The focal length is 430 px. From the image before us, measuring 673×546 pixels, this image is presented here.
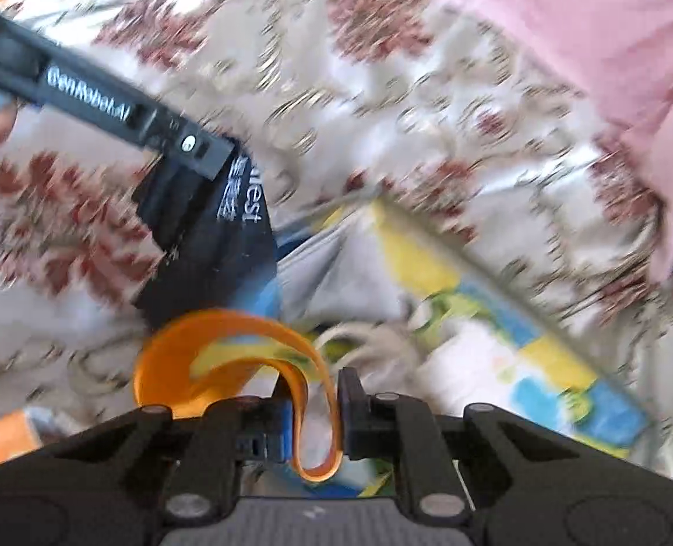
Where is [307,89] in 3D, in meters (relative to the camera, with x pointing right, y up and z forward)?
(-0.028, 0.192, 0.424)

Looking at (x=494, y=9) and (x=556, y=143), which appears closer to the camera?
(x=556, y=143)

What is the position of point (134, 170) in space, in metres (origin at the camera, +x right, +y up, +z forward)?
(-0.176, 0.090, 0.342)

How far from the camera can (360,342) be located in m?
0.225

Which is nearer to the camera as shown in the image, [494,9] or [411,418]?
[411,418]

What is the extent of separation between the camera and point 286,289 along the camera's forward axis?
0.973ft

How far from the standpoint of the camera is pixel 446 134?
0.431 meters

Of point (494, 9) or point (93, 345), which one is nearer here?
point (93, 345)

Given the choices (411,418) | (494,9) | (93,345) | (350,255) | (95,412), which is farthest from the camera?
(494,9)

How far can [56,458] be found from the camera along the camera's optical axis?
0.195 ft

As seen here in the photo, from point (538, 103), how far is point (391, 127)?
19.5 cm

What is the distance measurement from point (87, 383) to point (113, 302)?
0.221 feet

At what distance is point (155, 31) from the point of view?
0.429 meters

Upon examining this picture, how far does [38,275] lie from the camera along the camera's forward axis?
0.242m

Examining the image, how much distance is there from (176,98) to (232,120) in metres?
0.072

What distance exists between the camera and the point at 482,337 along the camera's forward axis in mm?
235

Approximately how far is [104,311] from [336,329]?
15.8 centimetres

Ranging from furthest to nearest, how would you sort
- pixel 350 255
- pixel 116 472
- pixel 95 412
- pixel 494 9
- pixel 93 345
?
pixel 494 9 → pixel 350 255 → pixel 93 345 → pixel 95 412 → pixel 116 472

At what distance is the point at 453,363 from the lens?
0.210m

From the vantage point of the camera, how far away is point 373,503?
58 mm

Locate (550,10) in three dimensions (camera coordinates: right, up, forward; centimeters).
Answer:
(39.7, 47.9, 61.2)

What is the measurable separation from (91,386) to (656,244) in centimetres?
59.9
